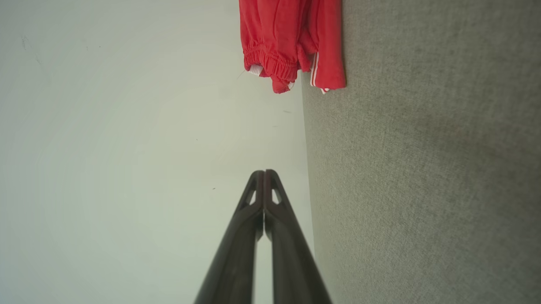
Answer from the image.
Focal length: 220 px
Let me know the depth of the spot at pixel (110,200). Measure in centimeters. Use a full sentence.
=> Along the camera's viewing axis, the spot at pixel (110,200) is 54.0 centimeters out.
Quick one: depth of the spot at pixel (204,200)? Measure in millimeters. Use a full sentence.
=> The spot at pixel (204,200) lies at roughly 561 millimeters from the camera.
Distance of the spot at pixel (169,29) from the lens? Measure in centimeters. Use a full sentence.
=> Along the camera's viewing axis, the spot at pixel (169,29) is 45.2 centimeters out.
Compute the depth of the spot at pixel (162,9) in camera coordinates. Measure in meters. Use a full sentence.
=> Along the camera's viewing axis, the spot at pixel (162,9) is 0.443 meters out.
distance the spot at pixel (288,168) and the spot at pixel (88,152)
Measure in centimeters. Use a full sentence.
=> distance from the spot at pixel (288,168) to the spot at pixel (88,152) is roughly 48.1 centimeters
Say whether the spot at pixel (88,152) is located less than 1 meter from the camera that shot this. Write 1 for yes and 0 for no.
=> 1
